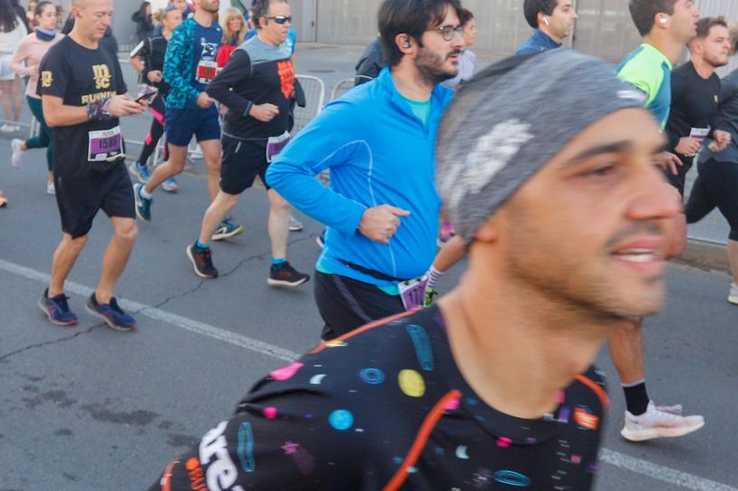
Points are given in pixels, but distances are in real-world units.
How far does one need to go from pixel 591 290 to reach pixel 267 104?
19.9 ft

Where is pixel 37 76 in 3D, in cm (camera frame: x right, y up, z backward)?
(-207, 106, -563)

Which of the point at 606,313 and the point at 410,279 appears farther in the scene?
the point at 410,279

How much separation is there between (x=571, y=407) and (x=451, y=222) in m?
0.31

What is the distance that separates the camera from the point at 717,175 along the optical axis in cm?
667

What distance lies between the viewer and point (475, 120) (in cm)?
130

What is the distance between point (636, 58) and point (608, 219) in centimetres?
361

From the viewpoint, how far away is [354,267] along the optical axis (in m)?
3.64

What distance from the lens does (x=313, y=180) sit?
3.54 m

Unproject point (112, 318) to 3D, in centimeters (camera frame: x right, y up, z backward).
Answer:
(-170, -48, -601)

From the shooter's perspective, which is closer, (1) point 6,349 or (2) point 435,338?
(2) point 435,338

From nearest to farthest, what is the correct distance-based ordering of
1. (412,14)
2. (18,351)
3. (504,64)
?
(504,64) < (412,14) < (18,351)

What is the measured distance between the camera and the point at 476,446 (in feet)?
3.92

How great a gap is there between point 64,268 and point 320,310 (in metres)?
2.84

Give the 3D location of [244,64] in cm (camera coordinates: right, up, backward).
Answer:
(-96, 137, -705)

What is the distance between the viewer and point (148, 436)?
461 centimetres

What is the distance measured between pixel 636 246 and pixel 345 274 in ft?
8.32

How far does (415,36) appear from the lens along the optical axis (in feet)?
12.0

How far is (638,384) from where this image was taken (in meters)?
4.81

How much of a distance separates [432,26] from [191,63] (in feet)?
16.7

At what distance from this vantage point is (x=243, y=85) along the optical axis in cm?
710

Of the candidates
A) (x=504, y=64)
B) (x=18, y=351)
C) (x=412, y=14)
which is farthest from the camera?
(x=18, y=351)

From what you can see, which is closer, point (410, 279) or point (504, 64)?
point (504, 64)
